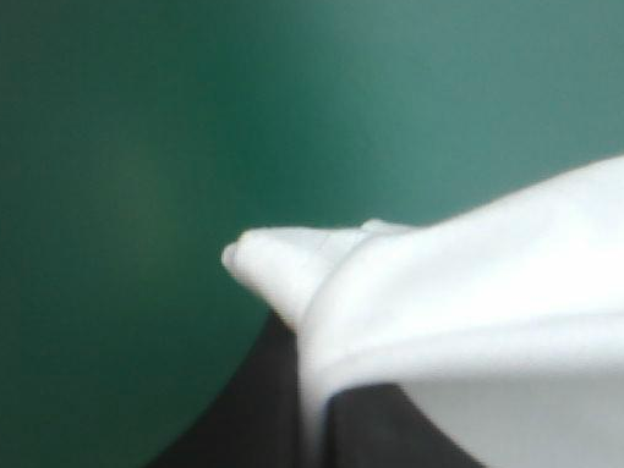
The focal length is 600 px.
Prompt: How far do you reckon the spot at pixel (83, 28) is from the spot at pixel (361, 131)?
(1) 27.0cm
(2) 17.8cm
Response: 2

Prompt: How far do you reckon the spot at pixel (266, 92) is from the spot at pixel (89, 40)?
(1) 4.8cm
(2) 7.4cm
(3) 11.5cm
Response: 3

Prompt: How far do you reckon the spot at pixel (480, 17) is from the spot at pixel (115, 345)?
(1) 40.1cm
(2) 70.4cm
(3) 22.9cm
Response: 3

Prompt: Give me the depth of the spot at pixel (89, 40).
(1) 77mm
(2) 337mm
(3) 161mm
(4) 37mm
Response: 2

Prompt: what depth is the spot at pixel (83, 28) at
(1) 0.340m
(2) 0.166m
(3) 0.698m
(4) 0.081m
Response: 1

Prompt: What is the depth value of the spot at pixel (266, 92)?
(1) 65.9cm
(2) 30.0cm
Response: 2

